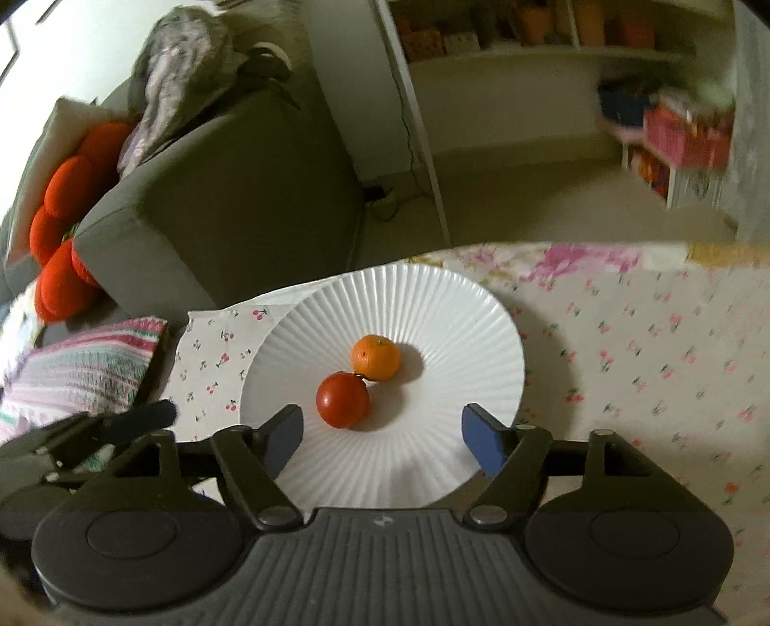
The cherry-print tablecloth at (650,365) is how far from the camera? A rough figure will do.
About 9 in.
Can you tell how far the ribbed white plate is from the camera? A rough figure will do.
About 10 in.
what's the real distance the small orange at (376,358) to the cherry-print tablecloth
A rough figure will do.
About 9 in.
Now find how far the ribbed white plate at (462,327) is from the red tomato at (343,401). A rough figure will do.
About 4 in.
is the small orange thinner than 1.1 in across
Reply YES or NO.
NO.
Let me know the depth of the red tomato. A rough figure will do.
About 9 in.
